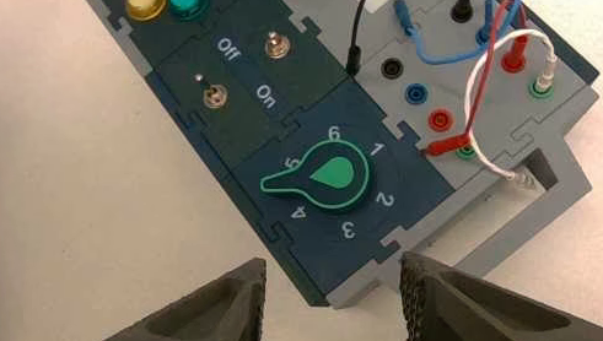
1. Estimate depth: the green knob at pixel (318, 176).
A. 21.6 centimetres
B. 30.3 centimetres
B
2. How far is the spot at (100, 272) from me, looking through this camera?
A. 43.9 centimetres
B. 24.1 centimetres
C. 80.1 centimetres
A
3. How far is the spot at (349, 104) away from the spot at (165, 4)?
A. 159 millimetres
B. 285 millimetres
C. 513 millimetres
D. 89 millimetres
A
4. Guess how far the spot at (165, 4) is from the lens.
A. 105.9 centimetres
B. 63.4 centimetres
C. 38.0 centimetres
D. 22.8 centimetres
C
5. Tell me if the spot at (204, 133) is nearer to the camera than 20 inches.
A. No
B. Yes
B
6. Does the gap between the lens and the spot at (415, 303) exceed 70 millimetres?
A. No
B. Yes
B
